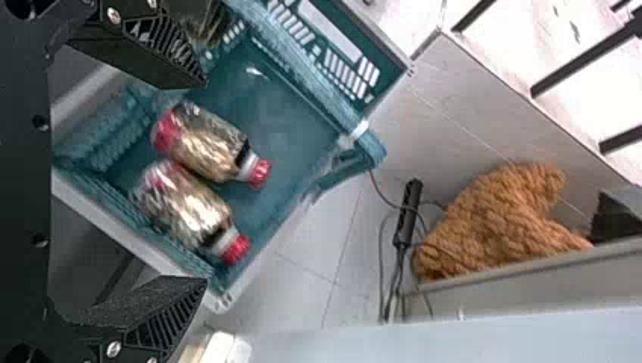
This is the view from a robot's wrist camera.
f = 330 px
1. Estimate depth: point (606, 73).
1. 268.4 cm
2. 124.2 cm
2
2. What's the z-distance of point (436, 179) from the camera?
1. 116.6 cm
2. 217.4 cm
1
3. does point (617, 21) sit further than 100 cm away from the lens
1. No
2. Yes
2
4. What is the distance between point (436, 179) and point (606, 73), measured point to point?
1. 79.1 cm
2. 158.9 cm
1
